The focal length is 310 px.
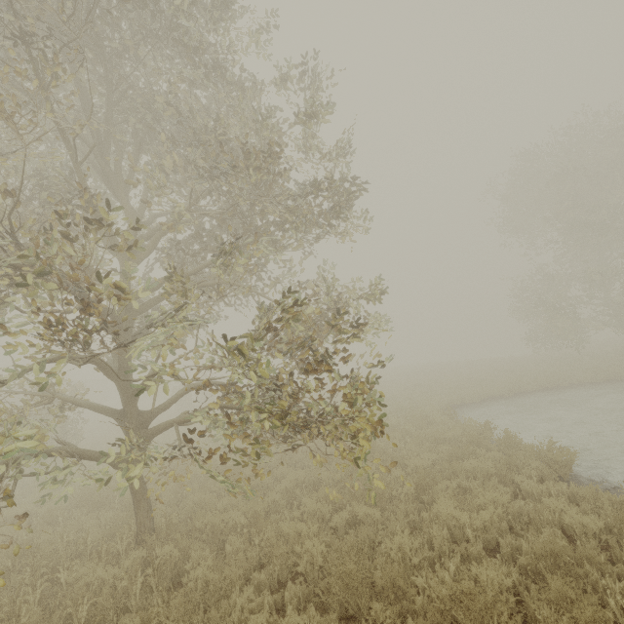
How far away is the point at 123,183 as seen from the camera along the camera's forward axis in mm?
7562

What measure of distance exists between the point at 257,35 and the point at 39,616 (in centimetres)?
1039

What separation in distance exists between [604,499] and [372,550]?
13.7 ft

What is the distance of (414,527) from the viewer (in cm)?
623

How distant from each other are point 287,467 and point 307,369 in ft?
21.7

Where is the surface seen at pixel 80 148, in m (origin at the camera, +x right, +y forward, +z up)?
(-6.26, 8.44, 4.42)

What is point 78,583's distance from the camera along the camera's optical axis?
5059 mm

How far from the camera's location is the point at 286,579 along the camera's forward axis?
17.4 feet

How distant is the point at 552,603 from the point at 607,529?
8.73 feet

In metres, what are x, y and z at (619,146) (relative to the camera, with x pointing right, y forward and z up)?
(20.89, 21.19, 11.22)

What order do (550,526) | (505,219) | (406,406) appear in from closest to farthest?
(550,526), (406,406), (505,219)

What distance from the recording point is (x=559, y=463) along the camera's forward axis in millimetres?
7328

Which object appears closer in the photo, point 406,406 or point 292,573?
point 292,573

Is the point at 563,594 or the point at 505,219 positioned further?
the point at 505,219

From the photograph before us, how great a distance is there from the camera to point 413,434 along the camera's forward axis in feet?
37.3

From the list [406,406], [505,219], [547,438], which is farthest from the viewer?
[505,219]

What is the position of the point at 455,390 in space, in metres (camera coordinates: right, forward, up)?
(8.35, 18.11, -4.56)

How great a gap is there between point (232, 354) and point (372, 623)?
412cm

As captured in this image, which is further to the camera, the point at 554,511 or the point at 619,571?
the point at 554,511

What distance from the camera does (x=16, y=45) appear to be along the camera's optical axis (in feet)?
15.4

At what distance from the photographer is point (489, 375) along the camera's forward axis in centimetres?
2155

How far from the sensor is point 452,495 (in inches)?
262

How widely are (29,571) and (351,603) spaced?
5.71m
